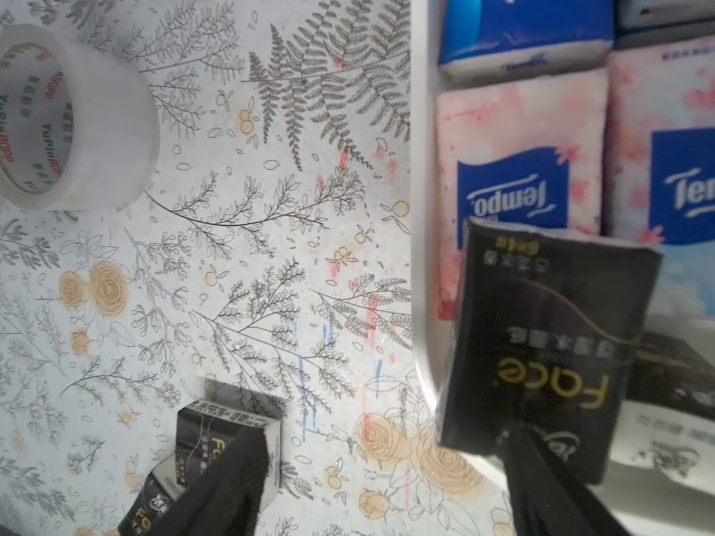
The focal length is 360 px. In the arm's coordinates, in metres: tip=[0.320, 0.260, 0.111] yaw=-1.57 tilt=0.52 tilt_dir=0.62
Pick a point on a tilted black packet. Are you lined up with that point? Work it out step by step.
Tilted black packet: pixel (547, 346)
Spot straight below the gripper: (416, 394)
Offset right in the image ≈ 0.039 m
Offset up in the image ≈ 0.028 m
Image right, in the arm's axes = (cos(yaw), sin(yaw)) = (cos(-1.57), sin(-1.57)) = (0.001, -1.000)
Image up, in the arm's axes = (-sin(yaw), cos(yaw)) = (1.000, 0.001)
Move = offset right * image right + offset up * image up = 0.039 * (0.001, -1.000) + 0.028 * (1.000, 0.001) = (0.028, -0.039) m
New position = tip + move = (0.320, 0.260) + (0.028, -0.039) = (0.348, 0.221) m
Length of the move = sqrt(0.028^2 + (-0.039)^2) = 0.048 m
Lined up (within 0.02 m)? 0.048 >= 0.02, so no
